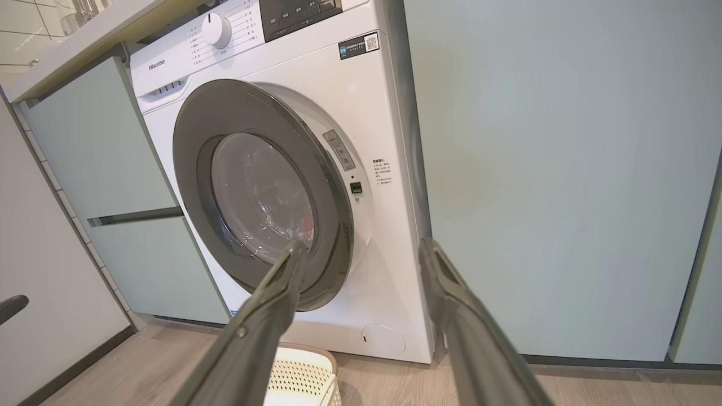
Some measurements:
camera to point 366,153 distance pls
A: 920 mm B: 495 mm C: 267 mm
B
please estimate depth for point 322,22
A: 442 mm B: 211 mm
A
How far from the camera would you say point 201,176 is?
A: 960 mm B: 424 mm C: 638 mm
C
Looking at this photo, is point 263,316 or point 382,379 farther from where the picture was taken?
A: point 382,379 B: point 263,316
A
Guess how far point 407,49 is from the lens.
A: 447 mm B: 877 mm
A
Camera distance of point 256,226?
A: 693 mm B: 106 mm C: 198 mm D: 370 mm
A
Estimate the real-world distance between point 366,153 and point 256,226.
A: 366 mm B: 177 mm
A
